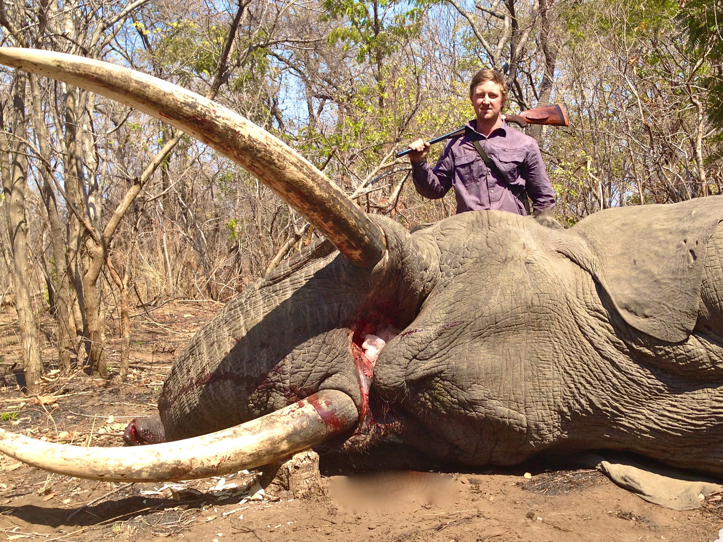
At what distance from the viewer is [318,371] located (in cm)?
312

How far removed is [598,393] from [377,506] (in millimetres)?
1059

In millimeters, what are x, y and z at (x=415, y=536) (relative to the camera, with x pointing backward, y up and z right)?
(-2658, -1026, 207)

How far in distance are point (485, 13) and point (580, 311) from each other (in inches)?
592

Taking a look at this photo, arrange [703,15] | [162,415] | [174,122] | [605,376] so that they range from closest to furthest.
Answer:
[174,122], [605,376], [162,415], [703,15]

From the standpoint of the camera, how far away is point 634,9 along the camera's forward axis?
909 centimetres

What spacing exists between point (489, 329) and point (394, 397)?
1.74ft

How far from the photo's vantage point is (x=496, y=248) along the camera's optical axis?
3.18 meters

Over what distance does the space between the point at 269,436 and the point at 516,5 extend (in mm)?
14537

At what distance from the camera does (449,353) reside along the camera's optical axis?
303 cm

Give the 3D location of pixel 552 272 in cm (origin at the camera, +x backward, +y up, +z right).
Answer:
(-305, -1, 84)

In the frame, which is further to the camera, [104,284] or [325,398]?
[104,284]

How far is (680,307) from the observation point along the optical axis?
278 cm

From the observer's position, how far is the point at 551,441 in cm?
300

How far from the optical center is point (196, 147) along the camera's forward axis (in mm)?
10973

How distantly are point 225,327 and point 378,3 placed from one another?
42.0 feet

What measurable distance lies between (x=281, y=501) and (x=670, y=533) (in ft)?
5.17

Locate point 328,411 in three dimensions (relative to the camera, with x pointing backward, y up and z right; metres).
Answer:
(-3.01, -0.61, -0.14)

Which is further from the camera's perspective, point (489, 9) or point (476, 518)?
point (489, 9)

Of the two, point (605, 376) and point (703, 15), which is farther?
point (703, 15)

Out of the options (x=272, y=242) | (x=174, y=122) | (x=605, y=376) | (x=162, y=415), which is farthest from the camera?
(x=272, y=242)

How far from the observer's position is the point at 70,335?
19.8 ft

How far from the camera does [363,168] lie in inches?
408
